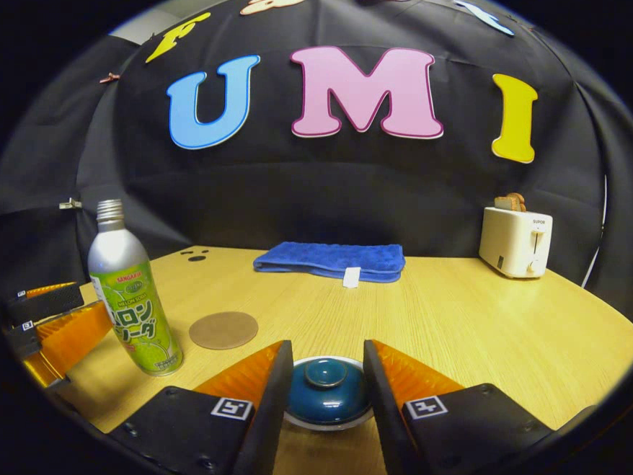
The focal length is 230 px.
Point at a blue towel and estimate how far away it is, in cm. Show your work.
Location: (317, 258)
Endpoints: (256, 259), (404, 263)
Apparent span = sqrt((404 - 256)^2 + (263 - 259)^2) = 148 px
Actual span: about 36.8 cm
Depth = focal length * actual span / apparent span = 230 * 36.8 / 148 = 57.2 cm
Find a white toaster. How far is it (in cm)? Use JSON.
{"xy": [516, 231], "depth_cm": 38.1}
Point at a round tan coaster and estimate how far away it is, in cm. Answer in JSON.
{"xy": [221, 330], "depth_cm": 27.6}
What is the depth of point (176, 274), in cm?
50.2
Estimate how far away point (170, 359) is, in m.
0.16
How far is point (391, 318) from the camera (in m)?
0.33
